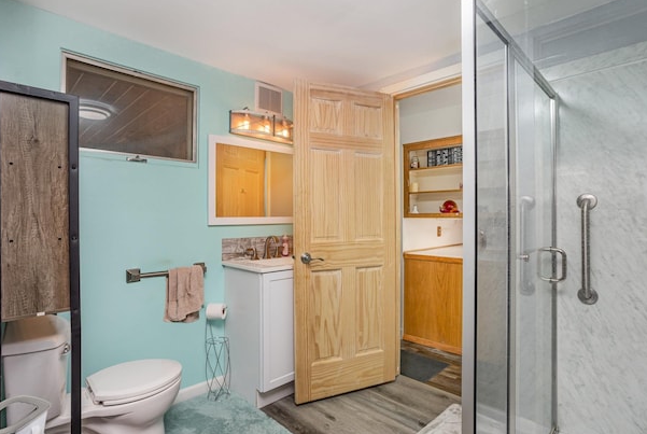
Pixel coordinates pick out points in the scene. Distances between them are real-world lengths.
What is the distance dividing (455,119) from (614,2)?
1917 millimetres

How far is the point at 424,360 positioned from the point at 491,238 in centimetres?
208

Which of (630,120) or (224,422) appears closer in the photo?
(630,120)

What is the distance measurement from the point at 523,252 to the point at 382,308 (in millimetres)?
1292

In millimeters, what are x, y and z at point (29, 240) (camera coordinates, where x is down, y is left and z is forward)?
(85, 1057, 1219)

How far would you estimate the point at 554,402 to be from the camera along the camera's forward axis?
6.19ft

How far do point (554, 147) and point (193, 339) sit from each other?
96.7 inches

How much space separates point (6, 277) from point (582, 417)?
106 inches

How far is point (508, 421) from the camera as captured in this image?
1316 millimetres

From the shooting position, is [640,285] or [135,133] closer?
[640,285]

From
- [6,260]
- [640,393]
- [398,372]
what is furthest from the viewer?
[398,372]

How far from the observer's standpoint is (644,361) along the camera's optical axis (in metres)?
1.69

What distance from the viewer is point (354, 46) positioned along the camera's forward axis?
2.22 meters

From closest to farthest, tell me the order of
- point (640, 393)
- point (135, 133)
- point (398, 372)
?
point (640, 393) < point (135, 133) < point (398, 372)

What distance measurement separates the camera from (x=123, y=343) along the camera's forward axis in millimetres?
2023

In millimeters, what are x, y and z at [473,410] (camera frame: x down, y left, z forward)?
(654, -503, 1173)

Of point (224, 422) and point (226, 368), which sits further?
point (226, 368)

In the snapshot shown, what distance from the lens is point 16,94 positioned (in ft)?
3.93

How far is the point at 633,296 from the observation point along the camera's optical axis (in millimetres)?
1722

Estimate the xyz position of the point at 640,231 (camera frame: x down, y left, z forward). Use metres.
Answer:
(0.07, -1.52, 1.70)

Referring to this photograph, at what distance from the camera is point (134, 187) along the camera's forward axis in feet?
6.76

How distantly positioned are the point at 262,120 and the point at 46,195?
1658mm

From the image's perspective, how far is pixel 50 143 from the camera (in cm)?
127
